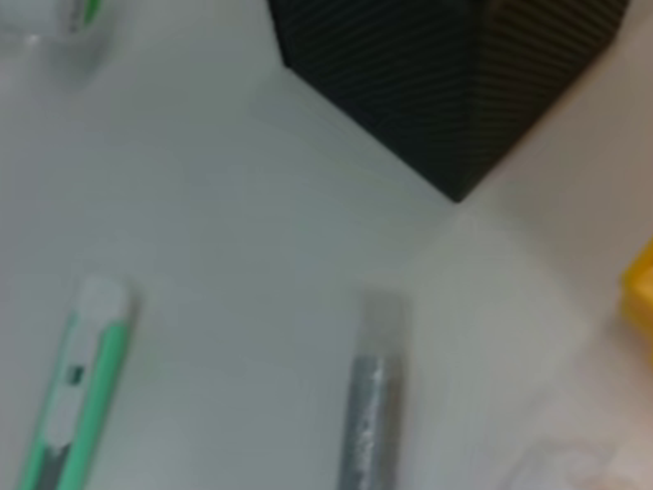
How far is point x=563, y=365 from where the picture was taken? Answer in meters. Leave out the unit.
0.269
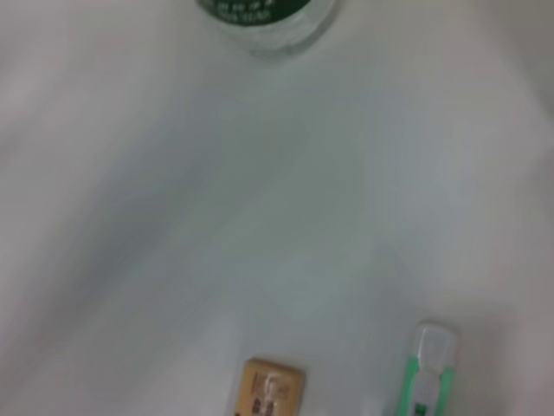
How far is point x=118, y=151 from where the picture was taken? Answer in meters. Leave out the unit.
0.233
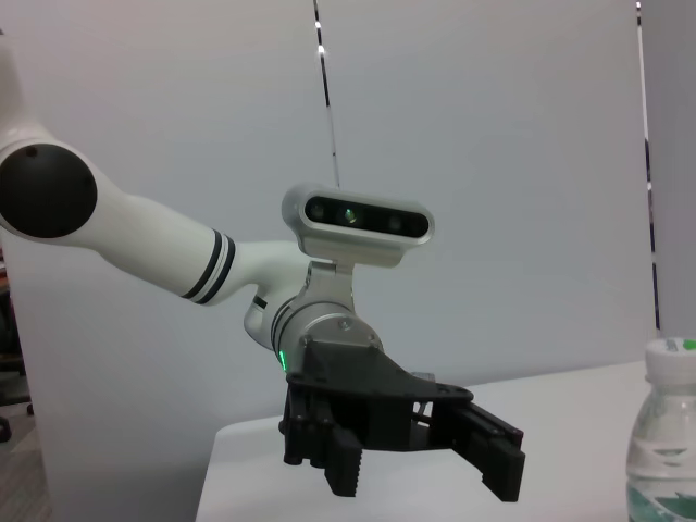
How far is point x=674, y=488 from where the picture was taken? Answer in meters. Leave out the unit.
0.353
